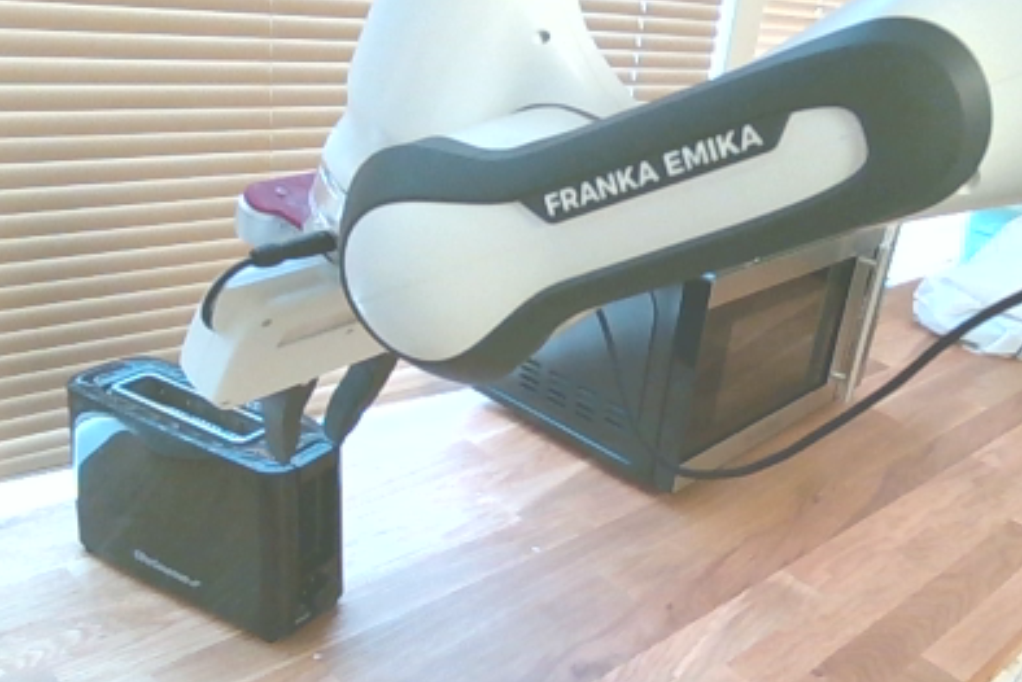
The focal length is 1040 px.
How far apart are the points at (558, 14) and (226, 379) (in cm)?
24.5
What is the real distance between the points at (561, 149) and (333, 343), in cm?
25.8
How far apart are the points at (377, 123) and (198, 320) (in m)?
0.140
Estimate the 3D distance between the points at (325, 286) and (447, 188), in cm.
17.4
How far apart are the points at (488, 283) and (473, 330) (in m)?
0.022
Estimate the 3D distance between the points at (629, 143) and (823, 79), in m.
0.069
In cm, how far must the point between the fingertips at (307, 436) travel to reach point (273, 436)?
3.7
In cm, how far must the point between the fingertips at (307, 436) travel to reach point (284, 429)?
5.2
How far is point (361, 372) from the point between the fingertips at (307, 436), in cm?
6.1
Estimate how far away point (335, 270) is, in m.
0.536
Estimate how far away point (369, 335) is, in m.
0.593
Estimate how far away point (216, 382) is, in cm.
52.3
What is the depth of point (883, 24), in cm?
32.4
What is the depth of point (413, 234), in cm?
38.7
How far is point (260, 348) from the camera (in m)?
0.523
